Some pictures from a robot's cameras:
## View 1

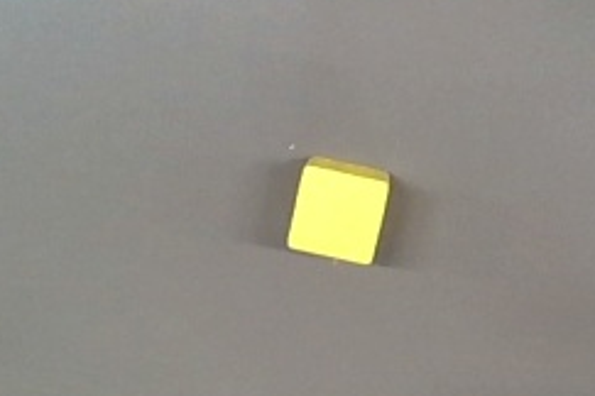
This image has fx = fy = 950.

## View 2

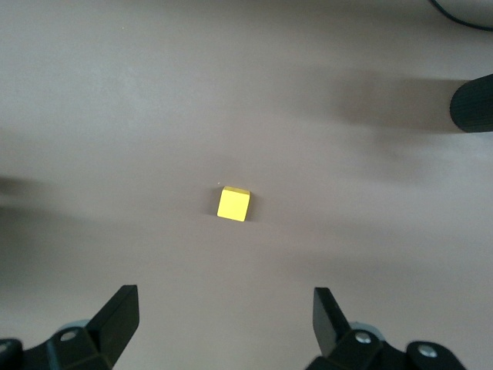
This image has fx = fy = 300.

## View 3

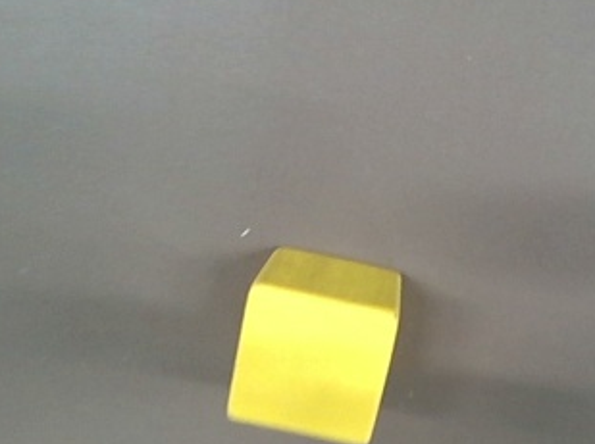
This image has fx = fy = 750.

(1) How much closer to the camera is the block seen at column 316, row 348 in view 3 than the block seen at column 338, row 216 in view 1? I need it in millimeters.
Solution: 295 mm
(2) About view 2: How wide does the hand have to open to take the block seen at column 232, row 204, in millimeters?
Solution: 54 mm
